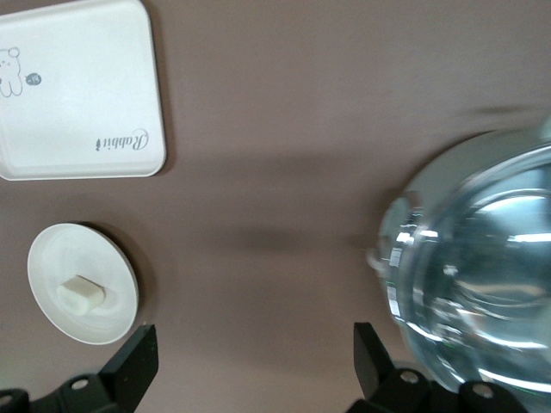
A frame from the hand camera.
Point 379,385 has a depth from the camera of 4.3 inches.
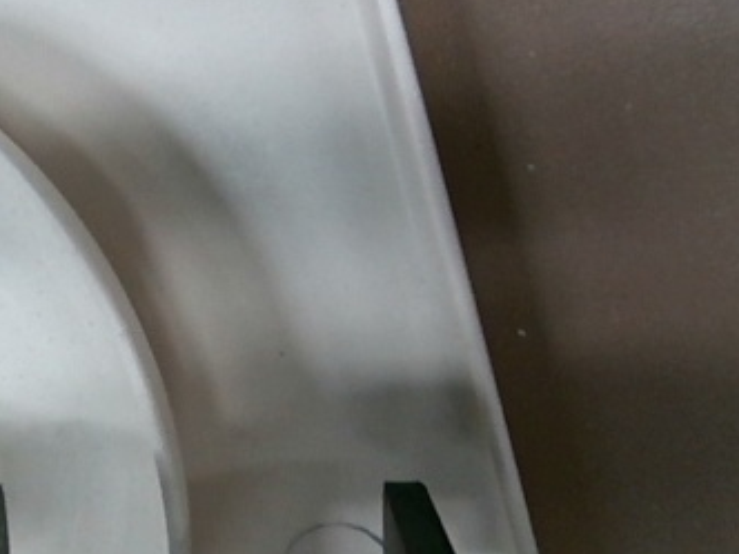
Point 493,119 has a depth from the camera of 6.0 inches.
